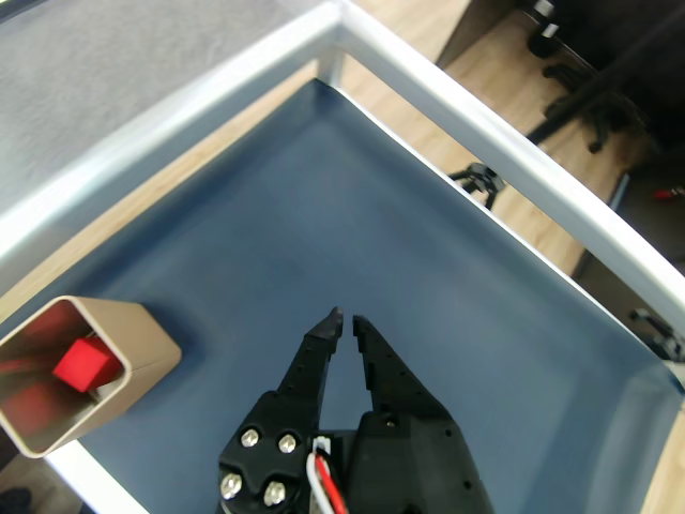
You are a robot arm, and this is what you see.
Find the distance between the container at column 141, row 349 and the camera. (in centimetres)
19.3 cm
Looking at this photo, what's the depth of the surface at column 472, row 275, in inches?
12.8 in
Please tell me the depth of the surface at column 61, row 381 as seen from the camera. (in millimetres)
214 mm
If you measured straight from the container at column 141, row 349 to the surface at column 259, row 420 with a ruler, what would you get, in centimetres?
16.1 cm
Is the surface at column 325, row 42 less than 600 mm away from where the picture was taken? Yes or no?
yes
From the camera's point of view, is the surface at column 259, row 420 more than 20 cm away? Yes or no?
no
